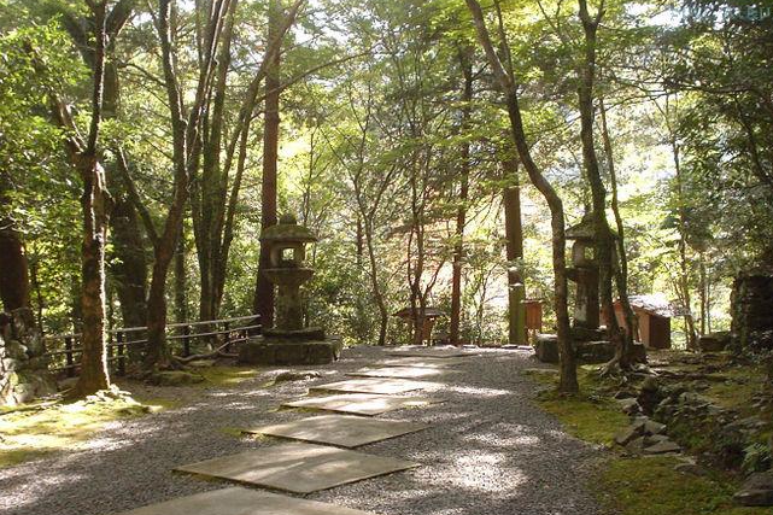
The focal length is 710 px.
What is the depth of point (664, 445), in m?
5.180
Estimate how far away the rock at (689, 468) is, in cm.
456.2
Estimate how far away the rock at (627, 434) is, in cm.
549.6
